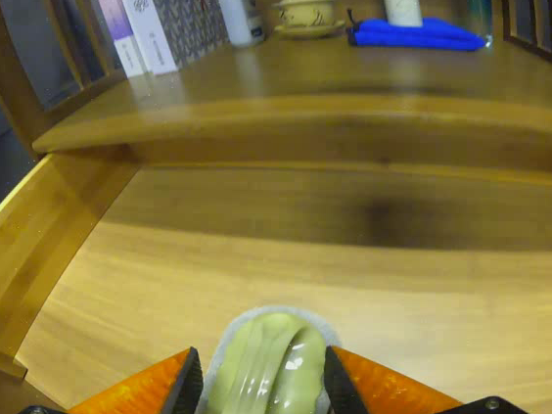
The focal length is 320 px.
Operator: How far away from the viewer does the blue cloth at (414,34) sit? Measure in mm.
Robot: 255
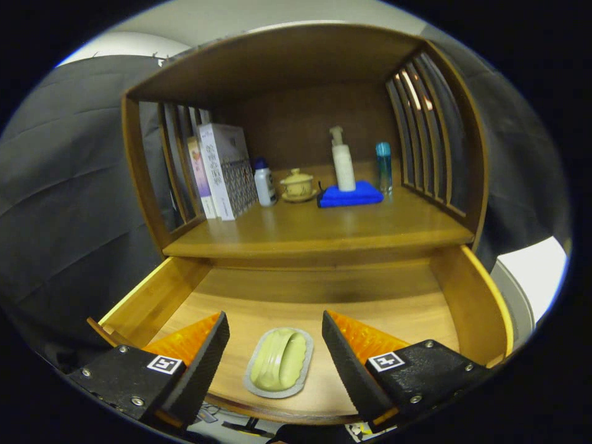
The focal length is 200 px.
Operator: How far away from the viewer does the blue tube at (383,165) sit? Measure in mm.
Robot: 436
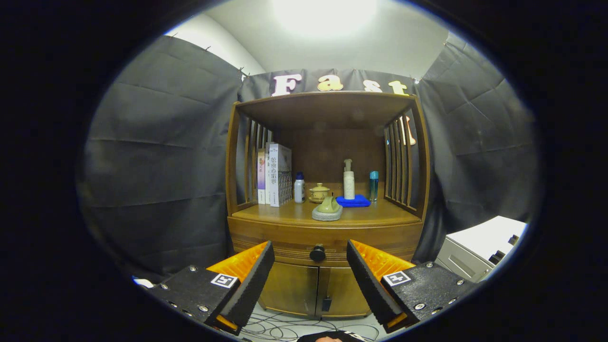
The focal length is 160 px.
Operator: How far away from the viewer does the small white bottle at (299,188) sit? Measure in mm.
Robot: 582
